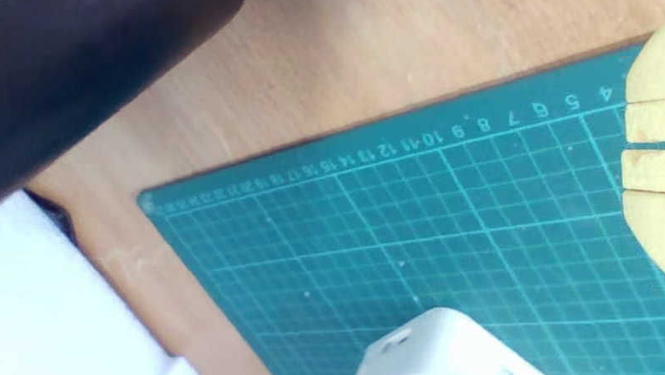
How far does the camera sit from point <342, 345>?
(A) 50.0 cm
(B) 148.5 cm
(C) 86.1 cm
A
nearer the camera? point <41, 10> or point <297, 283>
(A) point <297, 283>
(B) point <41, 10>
B
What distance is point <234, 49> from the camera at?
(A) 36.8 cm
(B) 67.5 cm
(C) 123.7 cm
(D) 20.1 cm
A
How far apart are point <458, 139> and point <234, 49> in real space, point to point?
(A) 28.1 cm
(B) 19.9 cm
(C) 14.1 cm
C
